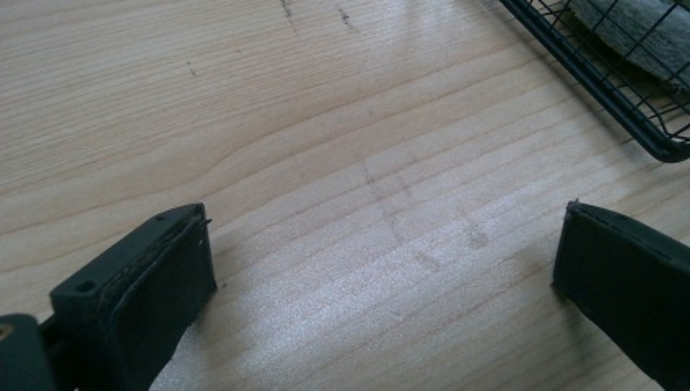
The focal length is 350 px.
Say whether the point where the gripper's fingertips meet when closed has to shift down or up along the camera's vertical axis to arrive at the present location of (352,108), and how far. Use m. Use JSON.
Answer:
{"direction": "up", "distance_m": 0.038}

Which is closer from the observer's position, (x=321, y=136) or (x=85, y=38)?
(x=321, y=136)

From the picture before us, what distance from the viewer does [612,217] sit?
0.074m

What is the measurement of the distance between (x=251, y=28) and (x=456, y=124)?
89 mm

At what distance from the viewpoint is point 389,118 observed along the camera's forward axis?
0.399ft

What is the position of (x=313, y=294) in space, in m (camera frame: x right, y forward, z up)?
(-0.009, 0.095, -0.026)

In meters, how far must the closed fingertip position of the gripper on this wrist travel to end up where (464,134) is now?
0.042

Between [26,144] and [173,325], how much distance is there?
3.74 inches

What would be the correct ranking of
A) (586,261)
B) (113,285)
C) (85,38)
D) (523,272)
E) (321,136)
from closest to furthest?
(113,285), (586,261), (523,272), (321,136), (85,38)

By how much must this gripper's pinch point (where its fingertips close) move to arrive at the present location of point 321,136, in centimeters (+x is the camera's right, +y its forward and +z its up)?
(-1.8, 0.5, 2.7)

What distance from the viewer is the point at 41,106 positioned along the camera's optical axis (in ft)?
0.403

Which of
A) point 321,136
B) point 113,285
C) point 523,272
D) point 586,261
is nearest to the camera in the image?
point 113,285

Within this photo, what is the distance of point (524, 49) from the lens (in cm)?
13.7

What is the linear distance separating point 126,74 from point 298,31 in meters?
0.067

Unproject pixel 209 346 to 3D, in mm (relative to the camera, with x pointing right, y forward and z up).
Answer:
(-35, 89, -38)

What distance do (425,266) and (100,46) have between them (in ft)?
0.480

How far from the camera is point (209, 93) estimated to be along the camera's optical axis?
0.126m

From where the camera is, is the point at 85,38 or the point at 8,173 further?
the point at 85,38

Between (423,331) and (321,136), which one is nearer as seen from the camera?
(423,331)

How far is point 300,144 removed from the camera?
117 millimetres

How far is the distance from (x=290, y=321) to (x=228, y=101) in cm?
7.8

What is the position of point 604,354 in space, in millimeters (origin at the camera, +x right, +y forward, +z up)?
(65, 88, -40)

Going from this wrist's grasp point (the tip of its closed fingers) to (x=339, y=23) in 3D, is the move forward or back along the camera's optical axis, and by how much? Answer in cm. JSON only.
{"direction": "forward", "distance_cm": 3.0}

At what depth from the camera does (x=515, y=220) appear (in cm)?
10.4

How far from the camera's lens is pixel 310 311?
9.3 centimetres

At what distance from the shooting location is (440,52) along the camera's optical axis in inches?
5.34

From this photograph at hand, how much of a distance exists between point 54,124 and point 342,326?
0.118m
